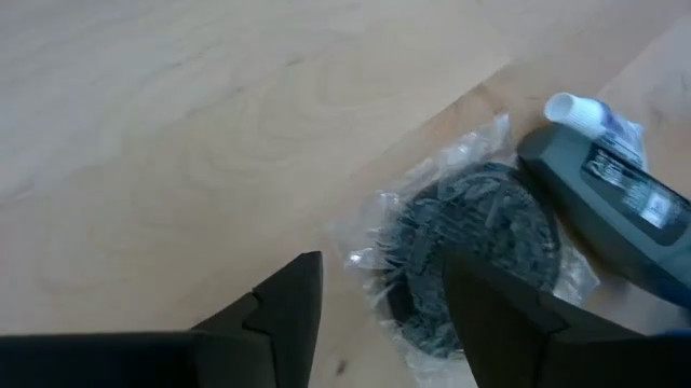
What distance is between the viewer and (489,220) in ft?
0.492

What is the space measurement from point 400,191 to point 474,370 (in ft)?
0.249

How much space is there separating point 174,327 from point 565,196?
0.557 ft

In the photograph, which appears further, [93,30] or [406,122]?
[406,122]

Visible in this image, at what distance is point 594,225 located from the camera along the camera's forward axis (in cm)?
16.0

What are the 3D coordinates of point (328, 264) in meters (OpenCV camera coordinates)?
(-0.007, 0.025, 0.130)

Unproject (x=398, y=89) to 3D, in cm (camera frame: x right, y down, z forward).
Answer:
(2.2, -4.7, 15.2)

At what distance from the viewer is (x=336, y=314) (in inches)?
5.05

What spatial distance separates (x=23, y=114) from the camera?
9.9 centimetres

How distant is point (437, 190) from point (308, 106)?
2.52 inches

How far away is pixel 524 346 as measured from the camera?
0.212ft

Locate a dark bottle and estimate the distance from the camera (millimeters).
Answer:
(610, 199), 154 millimeters

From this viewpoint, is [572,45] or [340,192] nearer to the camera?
[340,192]

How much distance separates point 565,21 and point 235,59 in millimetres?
197

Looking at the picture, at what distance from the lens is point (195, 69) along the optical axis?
4.72 inches

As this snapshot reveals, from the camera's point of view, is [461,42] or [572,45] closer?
[461,42]

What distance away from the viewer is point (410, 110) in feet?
0.503

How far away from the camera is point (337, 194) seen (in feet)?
0.442
